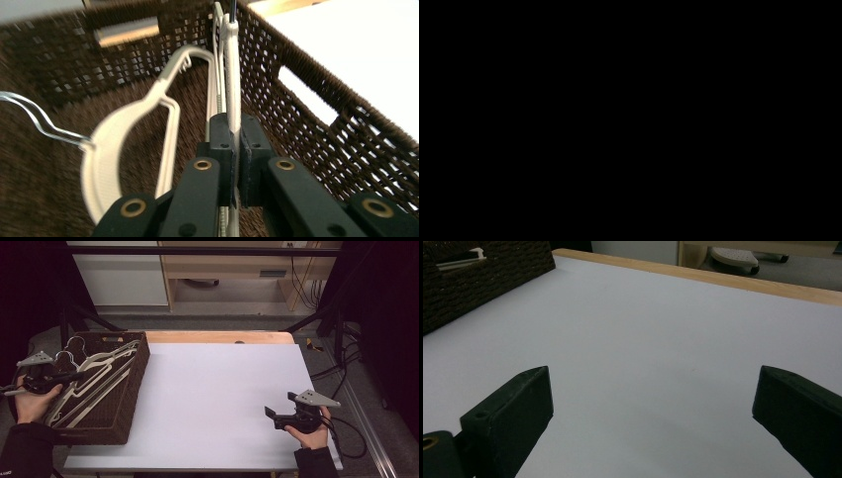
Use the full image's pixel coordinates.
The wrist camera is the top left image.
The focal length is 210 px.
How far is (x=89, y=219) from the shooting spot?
0.691ft

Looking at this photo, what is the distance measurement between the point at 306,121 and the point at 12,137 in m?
0.267

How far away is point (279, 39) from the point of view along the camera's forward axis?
21.9 centimetres

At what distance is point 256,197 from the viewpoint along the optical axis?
82 millimetres

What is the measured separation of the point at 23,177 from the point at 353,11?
0.672 meters

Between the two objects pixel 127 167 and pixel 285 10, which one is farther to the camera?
pixel 285 10

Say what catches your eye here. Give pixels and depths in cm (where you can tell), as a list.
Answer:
- cream plastic hanger (232,74)
- brown wicker basket (316,143): 22.6 cm

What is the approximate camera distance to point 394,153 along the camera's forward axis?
159 mm

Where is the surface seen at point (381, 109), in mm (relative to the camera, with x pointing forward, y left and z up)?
(329, -268, 14)

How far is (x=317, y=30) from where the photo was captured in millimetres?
449

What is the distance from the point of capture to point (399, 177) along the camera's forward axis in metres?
0.163

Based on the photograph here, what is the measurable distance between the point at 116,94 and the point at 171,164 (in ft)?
0.515

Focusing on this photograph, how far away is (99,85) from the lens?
293mm

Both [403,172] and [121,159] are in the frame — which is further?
[121,159]

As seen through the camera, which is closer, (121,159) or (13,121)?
(13,121)

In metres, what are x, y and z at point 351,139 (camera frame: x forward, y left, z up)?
(0.187, -0.126, -0.019)

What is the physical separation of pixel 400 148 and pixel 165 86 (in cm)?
21.6

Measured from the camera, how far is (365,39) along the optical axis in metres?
0.442
